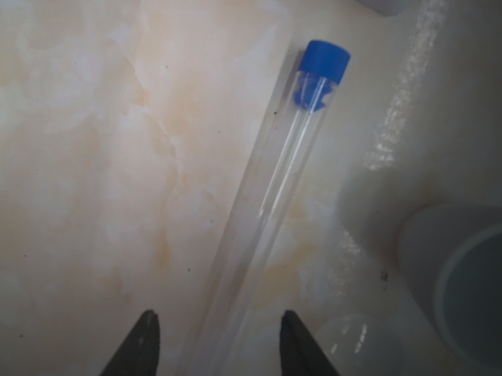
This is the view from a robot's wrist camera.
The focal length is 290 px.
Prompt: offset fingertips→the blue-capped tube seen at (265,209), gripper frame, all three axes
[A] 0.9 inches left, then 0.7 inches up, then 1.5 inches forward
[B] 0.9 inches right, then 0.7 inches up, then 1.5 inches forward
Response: [B] 0.9 inches right, then 0.7 inches up, then 1.5 inches forward

